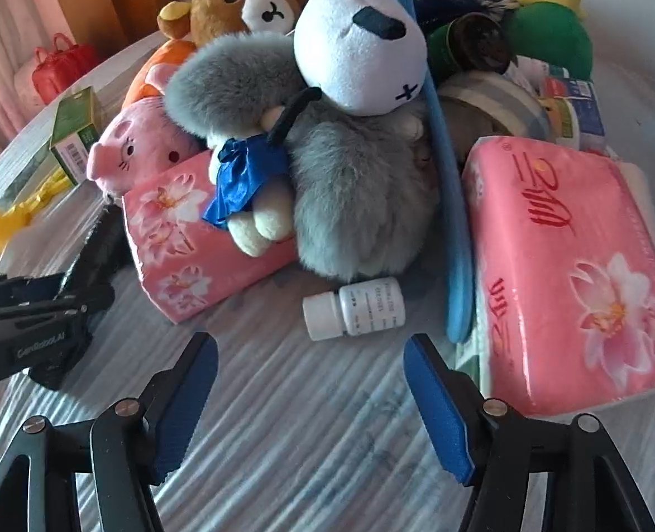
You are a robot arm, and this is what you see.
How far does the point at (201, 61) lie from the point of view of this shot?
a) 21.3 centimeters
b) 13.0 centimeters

b

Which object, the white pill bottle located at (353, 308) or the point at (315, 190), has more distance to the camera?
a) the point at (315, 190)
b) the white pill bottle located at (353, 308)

b

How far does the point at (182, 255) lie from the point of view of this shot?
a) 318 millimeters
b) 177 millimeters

b

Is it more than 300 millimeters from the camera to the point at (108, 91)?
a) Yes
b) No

a

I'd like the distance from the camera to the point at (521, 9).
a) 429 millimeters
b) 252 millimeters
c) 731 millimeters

b

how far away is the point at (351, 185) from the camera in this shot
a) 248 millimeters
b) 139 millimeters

b

